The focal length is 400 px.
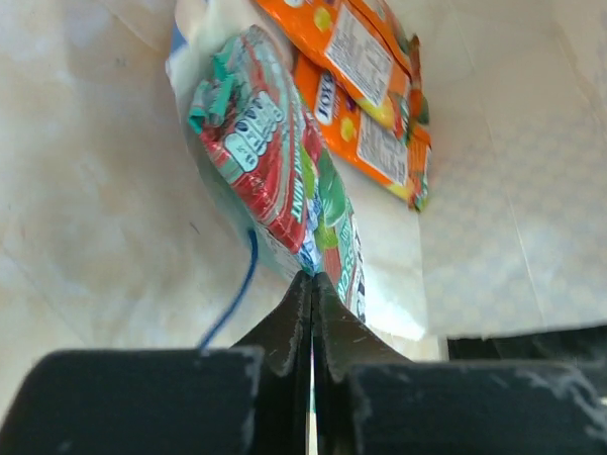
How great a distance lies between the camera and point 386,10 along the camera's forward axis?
404 millimetres

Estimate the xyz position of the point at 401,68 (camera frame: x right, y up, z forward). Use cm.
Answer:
(9.9, 16.0, 39.5)

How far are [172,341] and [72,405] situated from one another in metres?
0.170

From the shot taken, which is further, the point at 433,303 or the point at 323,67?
the point at 433,303

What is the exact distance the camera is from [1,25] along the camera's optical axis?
14.7 centimetres

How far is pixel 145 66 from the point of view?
192mm

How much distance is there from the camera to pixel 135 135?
18.5 cm

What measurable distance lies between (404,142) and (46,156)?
33.0 centimetres

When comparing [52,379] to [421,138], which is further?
[421,138]

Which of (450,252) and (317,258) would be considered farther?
(450,252)

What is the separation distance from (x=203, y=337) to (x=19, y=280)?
88 mm

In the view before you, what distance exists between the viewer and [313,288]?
12.5 centimetres

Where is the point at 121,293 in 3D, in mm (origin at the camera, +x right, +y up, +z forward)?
(-80, -29, 173)

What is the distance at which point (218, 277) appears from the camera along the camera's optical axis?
215mm

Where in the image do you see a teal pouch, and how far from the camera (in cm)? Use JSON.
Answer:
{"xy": [276, 170], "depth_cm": 13.7}

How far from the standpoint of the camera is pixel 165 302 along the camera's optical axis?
18.9 centimetres

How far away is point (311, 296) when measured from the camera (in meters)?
0.117

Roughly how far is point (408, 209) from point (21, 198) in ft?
1.162
